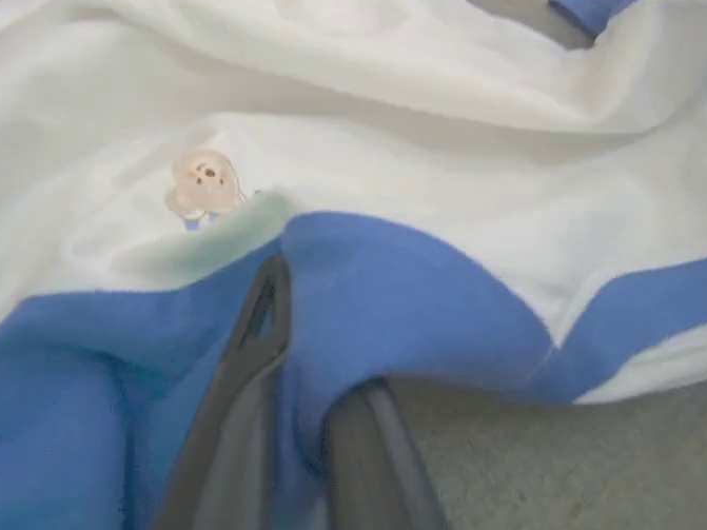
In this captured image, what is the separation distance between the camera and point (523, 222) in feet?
0.626

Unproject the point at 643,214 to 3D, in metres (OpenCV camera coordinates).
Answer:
(0.107, -0.019, 0.205)

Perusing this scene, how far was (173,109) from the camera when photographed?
185mm

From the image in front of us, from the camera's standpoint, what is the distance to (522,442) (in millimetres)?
145

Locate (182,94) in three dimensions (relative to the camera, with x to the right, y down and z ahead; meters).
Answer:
(-0.065, -0.065, 0.186)

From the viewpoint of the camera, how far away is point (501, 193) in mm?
204

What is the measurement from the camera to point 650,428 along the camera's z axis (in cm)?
15.5

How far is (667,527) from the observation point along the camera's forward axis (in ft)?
0.467

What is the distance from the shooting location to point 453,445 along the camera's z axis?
0.464ft

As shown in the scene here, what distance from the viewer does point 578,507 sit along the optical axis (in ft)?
0.460

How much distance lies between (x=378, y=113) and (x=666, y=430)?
0.142 meters

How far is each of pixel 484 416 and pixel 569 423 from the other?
0.078 ft

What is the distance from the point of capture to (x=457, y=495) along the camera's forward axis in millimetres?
135

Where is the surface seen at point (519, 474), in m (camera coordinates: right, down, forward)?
(0.042, 0.053, 0.141)

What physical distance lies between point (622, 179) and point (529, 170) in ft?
0.113
